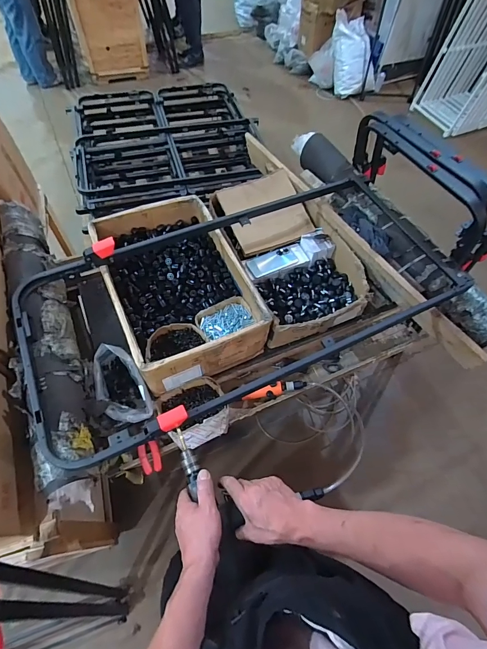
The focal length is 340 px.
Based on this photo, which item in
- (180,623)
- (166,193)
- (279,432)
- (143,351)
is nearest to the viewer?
(180,623)

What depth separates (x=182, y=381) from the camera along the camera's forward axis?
87.9 centimetres

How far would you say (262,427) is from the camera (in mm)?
1579

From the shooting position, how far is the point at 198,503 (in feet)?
1.889

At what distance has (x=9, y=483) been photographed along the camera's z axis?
2.284ft

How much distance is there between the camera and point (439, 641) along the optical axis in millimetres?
269

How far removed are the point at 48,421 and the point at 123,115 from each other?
238.7 cm

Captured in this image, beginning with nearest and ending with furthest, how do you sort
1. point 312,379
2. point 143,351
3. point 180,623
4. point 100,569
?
1. point 180,623
2. point 143,351
3. point 312,379
4. point 100,569

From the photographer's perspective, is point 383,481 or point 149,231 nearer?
point 149,231

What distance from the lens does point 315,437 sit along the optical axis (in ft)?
5.034

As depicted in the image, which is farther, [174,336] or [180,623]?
[174,336]

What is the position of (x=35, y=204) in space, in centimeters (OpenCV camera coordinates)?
(-77.4, -44.4, 124.6)

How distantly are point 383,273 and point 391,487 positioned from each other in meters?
1.131

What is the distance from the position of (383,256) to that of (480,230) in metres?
0.244

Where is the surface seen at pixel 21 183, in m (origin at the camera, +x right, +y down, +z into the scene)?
(-0.770, -0.491, 1.164)

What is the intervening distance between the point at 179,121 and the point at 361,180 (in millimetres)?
1909

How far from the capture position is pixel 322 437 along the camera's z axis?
1522mm

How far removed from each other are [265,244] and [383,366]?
44.67 inches

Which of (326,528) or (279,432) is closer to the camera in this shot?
(326,528)

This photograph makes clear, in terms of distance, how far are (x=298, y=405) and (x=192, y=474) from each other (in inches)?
39.81

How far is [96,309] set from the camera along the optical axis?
106.5cm

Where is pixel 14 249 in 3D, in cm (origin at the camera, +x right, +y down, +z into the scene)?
(-62.8, -20.4, 91.9)

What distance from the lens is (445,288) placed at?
0.938 m
